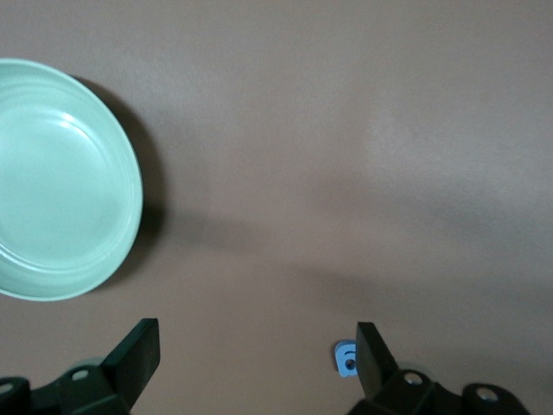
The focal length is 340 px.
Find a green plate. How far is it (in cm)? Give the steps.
Position in the image: (72, 185)
Edge pixels: (71, 78), (71, 296)
Apparent size = 296 - 78 = 218 px
Real size ≈ 18.0 cm
Distance from the camera = focal length × real size / apparent size = 340 × 18.0 / 218 = 28.1 cm
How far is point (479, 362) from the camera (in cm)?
30.9
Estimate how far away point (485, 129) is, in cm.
27.1
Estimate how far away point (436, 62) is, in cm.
26.4
